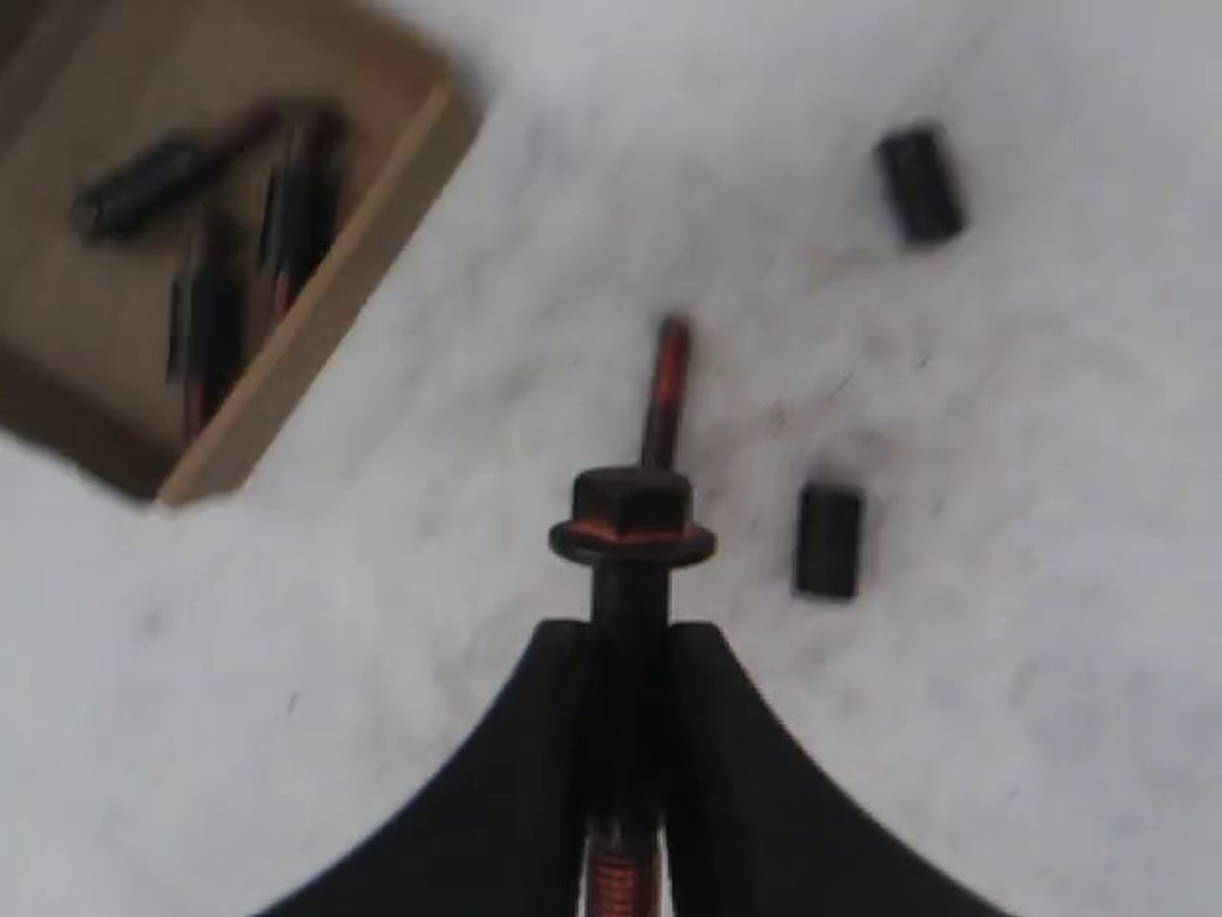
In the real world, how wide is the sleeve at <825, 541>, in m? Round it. 0.02 metres.
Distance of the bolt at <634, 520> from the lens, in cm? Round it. 11 centimetres.
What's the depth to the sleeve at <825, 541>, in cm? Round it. 27 centimetres.
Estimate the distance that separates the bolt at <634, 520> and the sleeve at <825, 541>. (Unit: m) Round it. 0.17 metres.
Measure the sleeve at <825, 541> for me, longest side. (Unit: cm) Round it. 3 centimetres.
